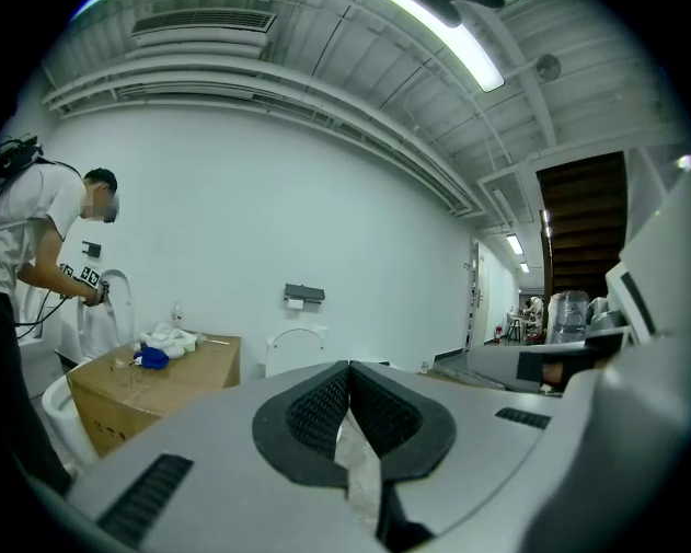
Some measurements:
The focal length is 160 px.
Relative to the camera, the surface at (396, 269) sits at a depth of 1627 mm.
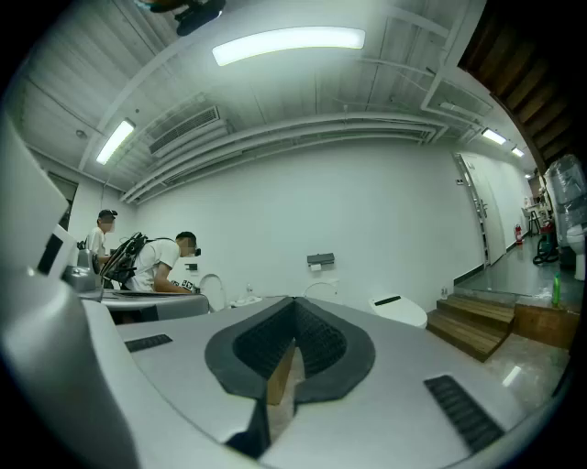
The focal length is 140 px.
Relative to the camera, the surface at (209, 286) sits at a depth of 1371 mm.
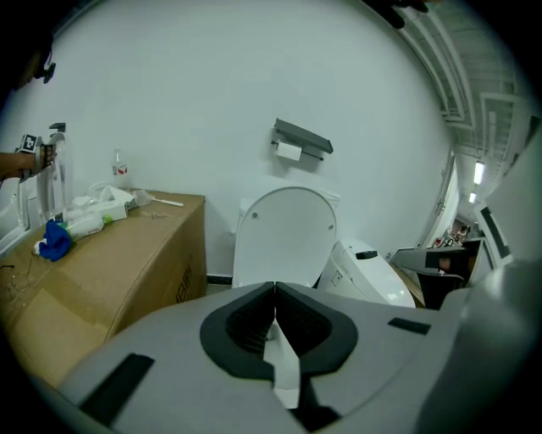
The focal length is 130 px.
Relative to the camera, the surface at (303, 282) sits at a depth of 509 mm.
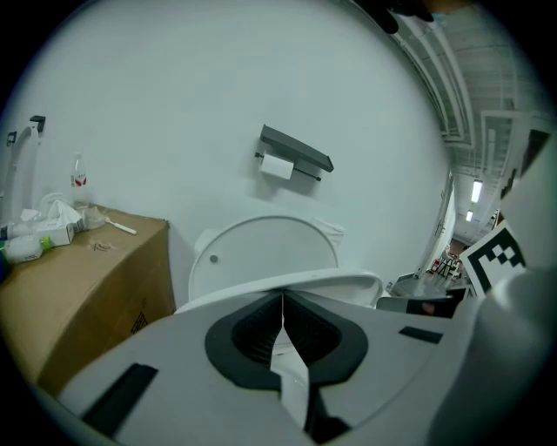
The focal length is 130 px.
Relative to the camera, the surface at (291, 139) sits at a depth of 425 mm.
